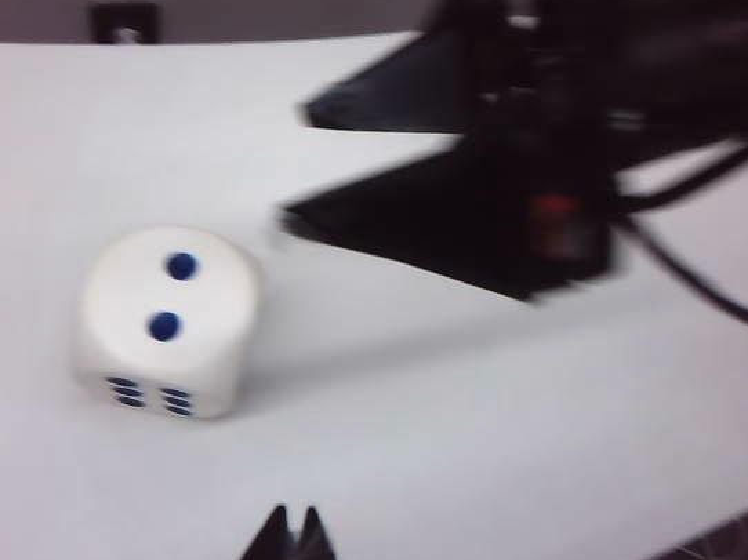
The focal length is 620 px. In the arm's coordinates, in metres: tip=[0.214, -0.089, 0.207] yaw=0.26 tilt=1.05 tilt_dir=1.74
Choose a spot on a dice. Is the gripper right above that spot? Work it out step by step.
Dice: pixel (170, 319)
Spot straight below the gripper: below the image
Gap right in the image ~ -0.048 m
Gap up in the image ~ 0.117 m
Image right, in the arm's axes = (cos(yaw), sin(yaw)) = (cos(0.26), sin(0.26)) = (0.966, 0.257)
Image up, in the arm's axes = (-sin(yaw), cos(yaw)) = (-0.257, 0.966)
Move = gap right * image right + gap up * image up = -0.048 * (0.966, 0.257) + 0.117 * (-0.257, 0.966) = (-0.076, 0.101) m
Target = tip + move = (0.214, -0.089) + (-0.076, 0.101) = (0.138, 0.012) m
Length of the move = sqrt((-0.076)**2 + 0.101**2) = 0.126 m
Lined up (within 0.02 m)? 0.126 >= 0.02, so no
